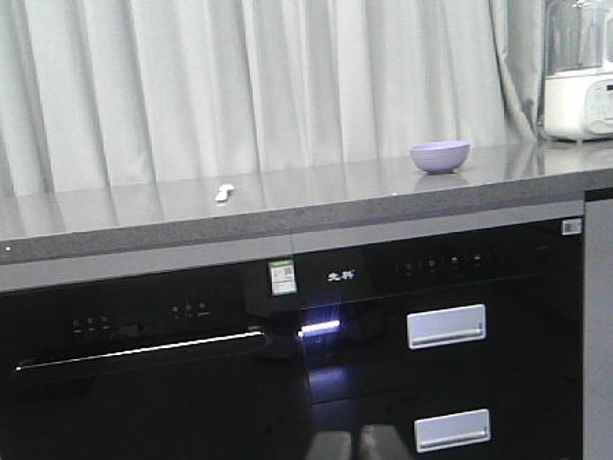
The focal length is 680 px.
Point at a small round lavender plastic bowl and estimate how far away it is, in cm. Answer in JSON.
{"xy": [435, 158], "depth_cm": 143.8}
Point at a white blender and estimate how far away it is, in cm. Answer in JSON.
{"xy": [588, 68], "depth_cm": 178.0}
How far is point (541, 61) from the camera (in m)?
1.885
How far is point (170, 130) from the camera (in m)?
1.771
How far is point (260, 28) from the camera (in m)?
1.731
